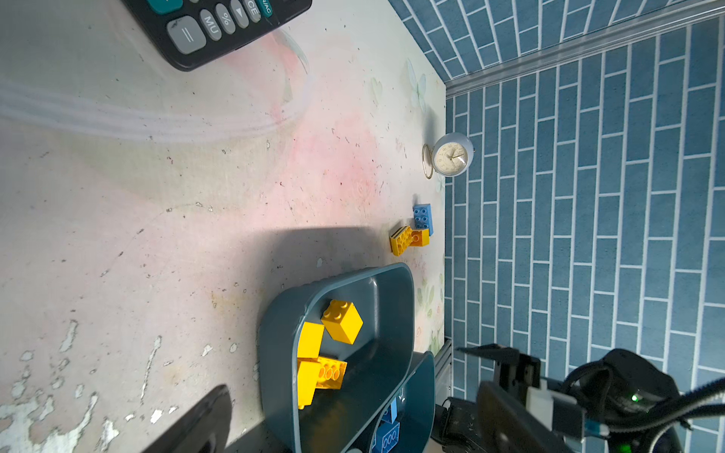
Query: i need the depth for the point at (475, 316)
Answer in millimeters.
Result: 796 mm.
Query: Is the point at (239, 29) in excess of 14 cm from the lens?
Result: Yep
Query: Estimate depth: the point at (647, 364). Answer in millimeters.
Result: It's 306 mm away.
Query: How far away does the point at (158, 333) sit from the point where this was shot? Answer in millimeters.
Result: Estimated at 182 mm.
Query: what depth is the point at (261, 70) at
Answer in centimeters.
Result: It's roughly 24.1 cm from the lens.
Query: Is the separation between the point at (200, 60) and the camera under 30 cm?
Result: Yep
